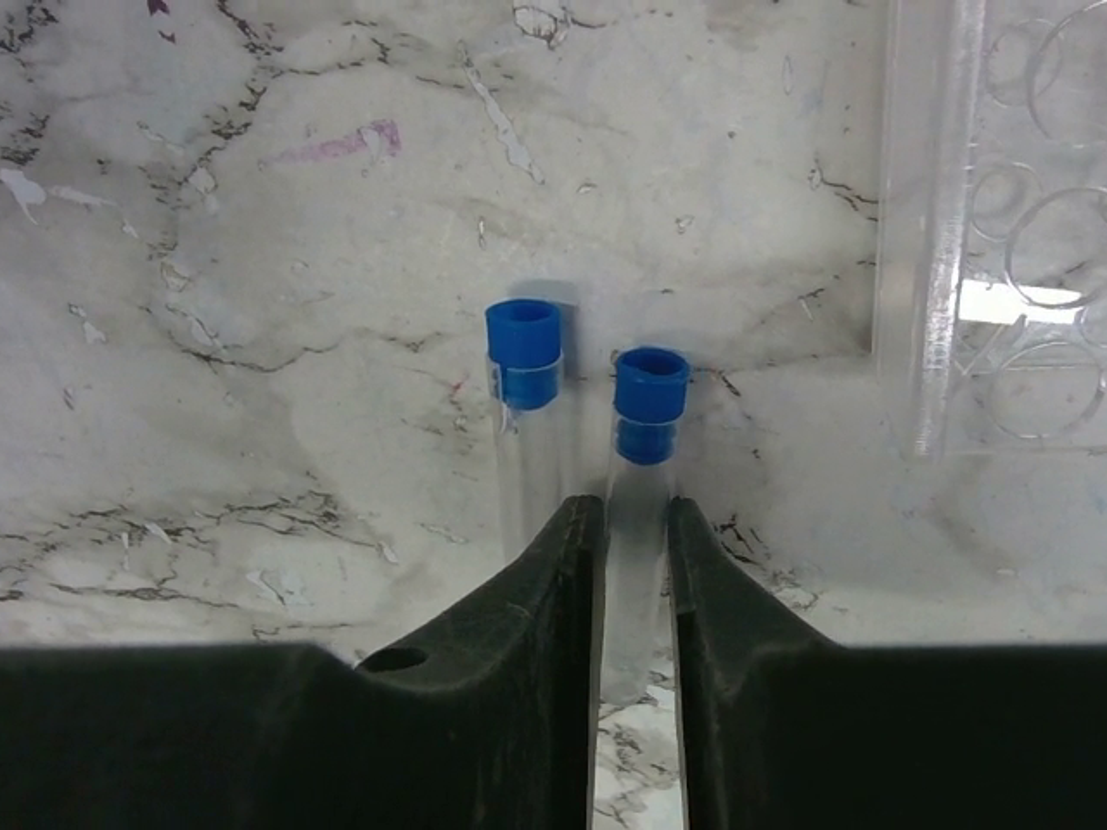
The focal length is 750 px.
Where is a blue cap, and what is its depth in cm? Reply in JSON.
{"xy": [523, 320], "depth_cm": 13.2}
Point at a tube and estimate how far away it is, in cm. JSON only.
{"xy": [651, 367], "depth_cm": 13.5}
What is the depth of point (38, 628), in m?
0.191
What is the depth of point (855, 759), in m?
0.031
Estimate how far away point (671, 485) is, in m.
0.148
